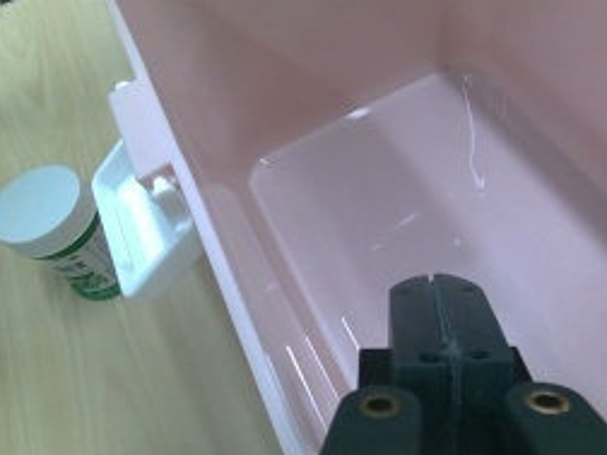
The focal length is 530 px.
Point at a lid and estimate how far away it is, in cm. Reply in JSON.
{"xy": [42, 213], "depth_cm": 21.7}
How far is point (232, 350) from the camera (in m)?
0.233
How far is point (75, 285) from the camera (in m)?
0.248
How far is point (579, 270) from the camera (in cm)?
22.3
